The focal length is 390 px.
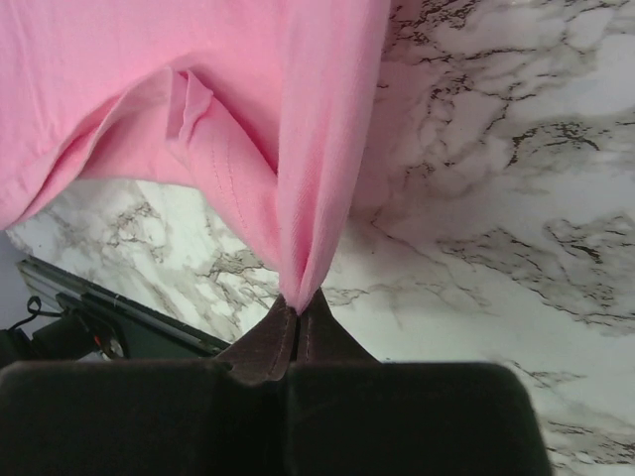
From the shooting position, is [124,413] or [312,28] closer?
[124,413]

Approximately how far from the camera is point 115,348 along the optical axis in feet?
1.69

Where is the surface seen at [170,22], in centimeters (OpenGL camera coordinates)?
(-7.7, 11.1, -19.7)

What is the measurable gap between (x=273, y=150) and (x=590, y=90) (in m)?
0.12

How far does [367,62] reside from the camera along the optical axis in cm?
12.8

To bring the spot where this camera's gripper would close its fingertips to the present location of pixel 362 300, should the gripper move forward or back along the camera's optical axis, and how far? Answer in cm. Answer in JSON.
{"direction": "forward", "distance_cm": 5.4}

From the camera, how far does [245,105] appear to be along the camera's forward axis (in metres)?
0.18

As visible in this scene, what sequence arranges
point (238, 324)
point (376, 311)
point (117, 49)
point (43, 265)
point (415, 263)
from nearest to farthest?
point (415, 263)
point (376, 311)
point (117, 49)
point (238, 324)
point (43, 265)

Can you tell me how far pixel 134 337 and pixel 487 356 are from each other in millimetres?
421

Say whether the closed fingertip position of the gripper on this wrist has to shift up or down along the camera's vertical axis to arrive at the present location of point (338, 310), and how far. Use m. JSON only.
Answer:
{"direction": "down", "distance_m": 0.020}

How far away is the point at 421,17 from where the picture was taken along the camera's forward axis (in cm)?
13.0

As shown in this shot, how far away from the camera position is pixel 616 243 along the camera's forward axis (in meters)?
0.12

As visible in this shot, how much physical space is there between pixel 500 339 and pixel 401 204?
7.1 centimetres

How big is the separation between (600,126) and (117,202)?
343 millimetres

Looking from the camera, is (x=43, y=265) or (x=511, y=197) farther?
(x=43, y=265)

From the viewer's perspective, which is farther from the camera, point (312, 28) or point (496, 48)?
point (312, 28)

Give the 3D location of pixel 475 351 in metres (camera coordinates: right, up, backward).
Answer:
(0.069, -0.050, -0.173)

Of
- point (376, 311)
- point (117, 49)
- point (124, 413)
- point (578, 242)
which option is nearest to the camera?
point (124, 413)

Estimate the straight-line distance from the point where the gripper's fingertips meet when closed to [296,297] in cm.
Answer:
2.7

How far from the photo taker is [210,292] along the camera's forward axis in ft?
0.98

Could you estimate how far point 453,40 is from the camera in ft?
0.42

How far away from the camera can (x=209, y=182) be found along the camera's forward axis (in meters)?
0.19

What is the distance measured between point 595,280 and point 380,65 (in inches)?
4.22

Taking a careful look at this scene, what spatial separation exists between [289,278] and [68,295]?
56.5 cm

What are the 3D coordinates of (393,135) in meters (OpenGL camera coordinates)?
(0.029, 0.042, -0.154)

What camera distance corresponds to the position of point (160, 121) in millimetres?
228

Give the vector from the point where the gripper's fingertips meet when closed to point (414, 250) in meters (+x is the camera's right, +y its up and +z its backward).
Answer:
(0.047, 0.015, -0.022)
